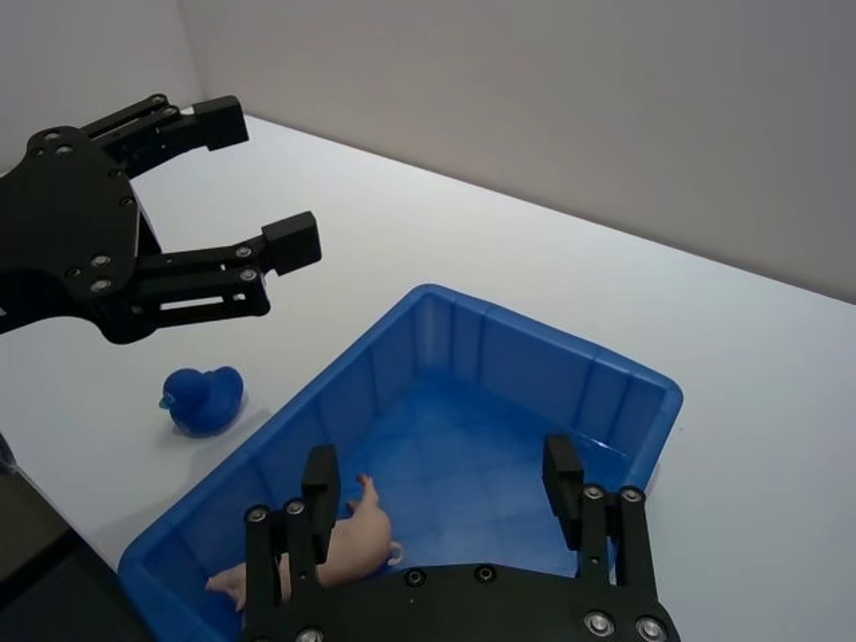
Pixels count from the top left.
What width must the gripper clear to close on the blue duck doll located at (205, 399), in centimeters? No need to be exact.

about 5 centimeters

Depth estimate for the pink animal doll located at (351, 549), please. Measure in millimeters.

about 262 millimeters

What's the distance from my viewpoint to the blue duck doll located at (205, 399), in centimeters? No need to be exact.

about 34 centimeters

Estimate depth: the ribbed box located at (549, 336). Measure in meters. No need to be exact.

about 0.32 meters

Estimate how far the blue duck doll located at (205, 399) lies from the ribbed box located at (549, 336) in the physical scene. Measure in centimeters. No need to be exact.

about 22 centimeters

